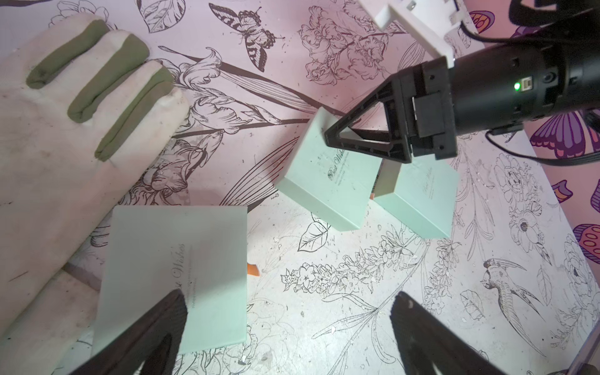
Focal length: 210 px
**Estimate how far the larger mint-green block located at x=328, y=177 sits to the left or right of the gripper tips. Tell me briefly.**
Close to 3.8 centimetres to the right.

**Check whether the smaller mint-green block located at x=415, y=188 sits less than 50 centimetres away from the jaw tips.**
Yep

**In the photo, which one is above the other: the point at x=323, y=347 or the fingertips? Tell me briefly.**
In the photo, the fingertips are above the point at x=323, y=347.

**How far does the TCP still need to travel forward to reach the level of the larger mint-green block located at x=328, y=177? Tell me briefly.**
Roughly 12.6 centimetres.

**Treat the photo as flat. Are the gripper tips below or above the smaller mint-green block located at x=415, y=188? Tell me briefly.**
The gripper tips appear below the smaller mint-green block located at x=415, y=188 in the photo.

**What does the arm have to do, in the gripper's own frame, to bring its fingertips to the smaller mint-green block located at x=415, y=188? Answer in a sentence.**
You'd move 14.8 centimetres to the right, 2.7 centimetres down and 15.5 centimetres forward.

